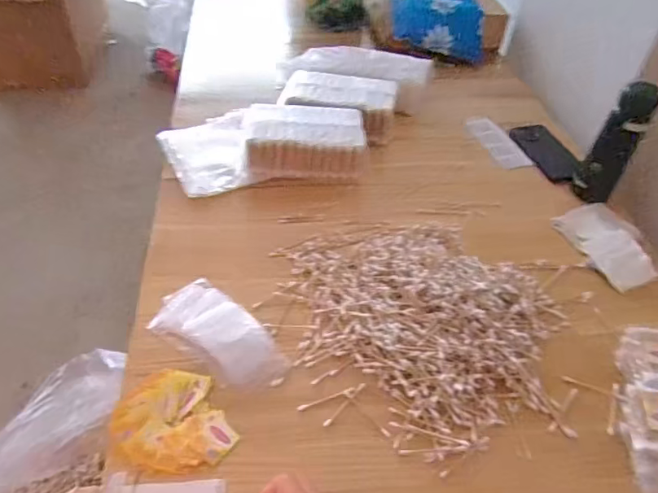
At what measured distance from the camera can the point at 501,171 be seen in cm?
83.0

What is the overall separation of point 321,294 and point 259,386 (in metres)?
0.147

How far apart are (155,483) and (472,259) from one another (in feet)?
1.567

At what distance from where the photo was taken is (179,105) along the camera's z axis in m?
0.967

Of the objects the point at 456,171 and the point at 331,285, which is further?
the point at 456,171

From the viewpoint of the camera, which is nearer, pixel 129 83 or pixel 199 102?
pixel 199 102

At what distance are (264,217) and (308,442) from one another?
1.119 feet

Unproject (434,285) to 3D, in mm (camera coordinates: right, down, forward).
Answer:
(130, 48, 623)

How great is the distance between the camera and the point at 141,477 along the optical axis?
0.498 meters

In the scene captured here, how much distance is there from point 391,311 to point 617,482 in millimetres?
283

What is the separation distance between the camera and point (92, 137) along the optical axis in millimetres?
1916

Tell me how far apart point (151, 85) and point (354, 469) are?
1.840m

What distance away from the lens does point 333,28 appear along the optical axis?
1158 millimetres

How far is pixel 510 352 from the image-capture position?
59.3 cm

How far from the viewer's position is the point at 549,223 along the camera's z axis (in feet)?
2.450

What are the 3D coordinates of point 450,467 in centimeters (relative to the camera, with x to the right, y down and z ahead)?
(12.4, 22.5, 51.3)

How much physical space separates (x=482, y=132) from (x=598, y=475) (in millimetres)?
588

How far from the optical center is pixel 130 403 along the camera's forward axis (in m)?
0.539

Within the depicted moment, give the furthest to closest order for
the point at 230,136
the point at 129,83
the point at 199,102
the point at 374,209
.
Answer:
the point at 129,83
the point at 199,102
the point at 230,136
the point at 374,209

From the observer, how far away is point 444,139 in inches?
34.68

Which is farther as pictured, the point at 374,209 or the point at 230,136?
the point at 230,136

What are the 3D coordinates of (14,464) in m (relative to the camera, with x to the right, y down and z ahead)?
(-0.525, 0.365, 0.811)

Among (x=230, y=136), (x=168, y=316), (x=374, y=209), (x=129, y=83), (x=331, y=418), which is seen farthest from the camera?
(x=129, y=83)
